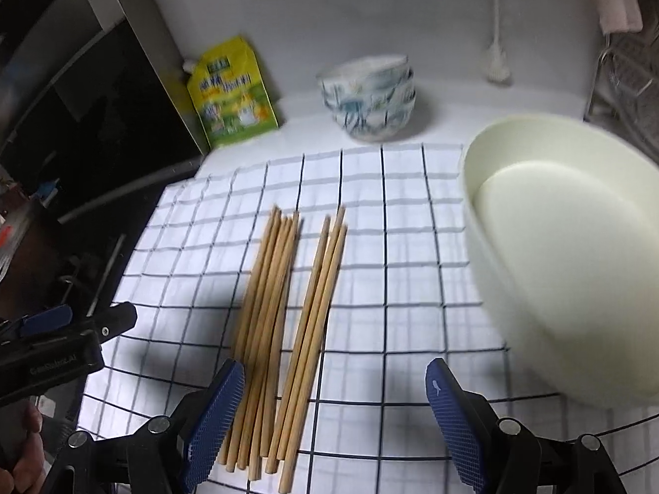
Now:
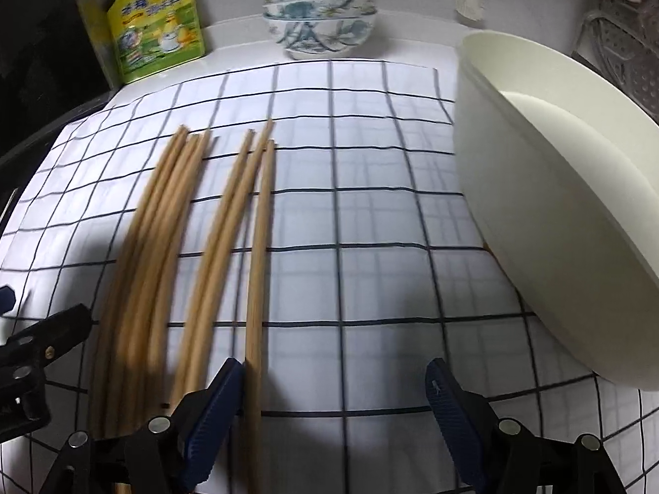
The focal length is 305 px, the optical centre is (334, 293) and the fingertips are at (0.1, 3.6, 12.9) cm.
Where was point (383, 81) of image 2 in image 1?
[422, 165]
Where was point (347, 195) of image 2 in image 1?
[393, 268]
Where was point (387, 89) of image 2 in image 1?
[425, 173]
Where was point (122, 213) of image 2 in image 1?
[239, 274]
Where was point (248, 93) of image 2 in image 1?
[322, 177]
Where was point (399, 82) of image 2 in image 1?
[434, 166]
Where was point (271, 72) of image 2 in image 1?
[338, 158]
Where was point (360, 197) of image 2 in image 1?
[401, 270]
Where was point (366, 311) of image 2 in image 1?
[400, 348]
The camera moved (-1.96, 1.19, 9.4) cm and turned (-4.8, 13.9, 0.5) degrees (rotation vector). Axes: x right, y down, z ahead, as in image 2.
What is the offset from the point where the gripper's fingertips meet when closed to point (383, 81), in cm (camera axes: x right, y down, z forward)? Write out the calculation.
Match in image 1: (422, 165)
Lens distortion: too large to triangulate
Depth by eye: about 21.1 cm
Right of the camera: about 4.2 cm
Down from the camera: about -18.1 cm
Offset = (right, down, depth) - fingertips = (4.2, -18.1, 21.1) - (0.1, 3.6, 12.9) = (4.1, -21.7, 8.2) cm
Between the fingers? no
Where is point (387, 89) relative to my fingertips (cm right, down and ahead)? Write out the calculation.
Match in image 1: (425, 173)
Lens distortion: too large to triangulate
Depth by eye: about 21.1 cm
Right of the camera: about 4.4 cm
Down from the camera: about -17.1 cm
Offset = (right, down, depth) - fingertips = (4.4, -17.1, 21.1) - (0.1, 3.6, 12.9) = (4.3, -20.7, 8.2) cm
Between the fingers? no
